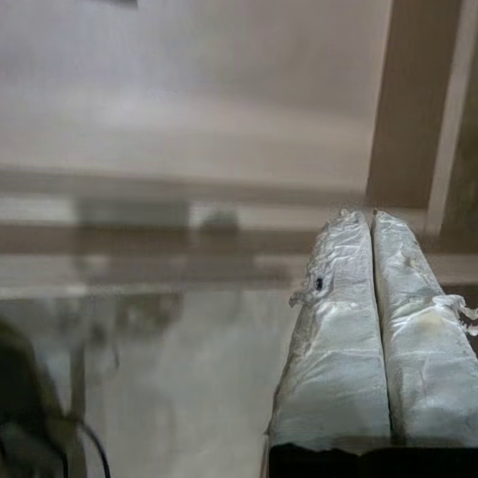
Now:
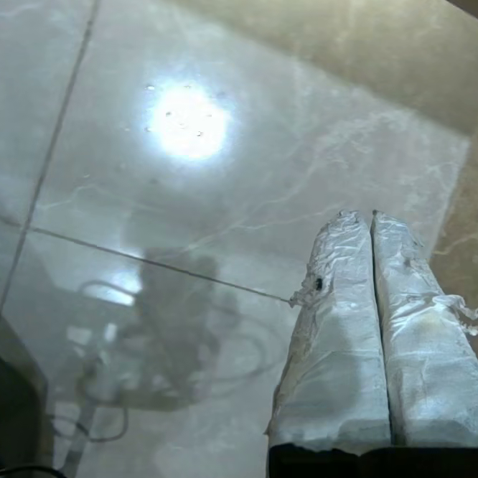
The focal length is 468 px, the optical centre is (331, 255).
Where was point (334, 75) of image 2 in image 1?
out of view
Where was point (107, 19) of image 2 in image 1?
out of view
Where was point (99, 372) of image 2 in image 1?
[75, 317]
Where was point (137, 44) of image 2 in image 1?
out of view
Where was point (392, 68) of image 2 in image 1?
out of view
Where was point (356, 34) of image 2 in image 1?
out of view
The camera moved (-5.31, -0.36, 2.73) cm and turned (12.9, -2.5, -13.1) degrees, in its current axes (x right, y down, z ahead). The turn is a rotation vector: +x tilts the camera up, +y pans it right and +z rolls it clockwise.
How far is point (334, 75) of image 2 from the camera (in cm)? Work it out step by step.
Match in image 1: out of view, so can't triangulate
Depth ≈ 65.9 cm
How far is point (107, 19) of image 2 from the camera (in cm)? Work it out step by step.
Match in image 1: out of view, so can't triangulate
Depth ≈ 56.3 cm
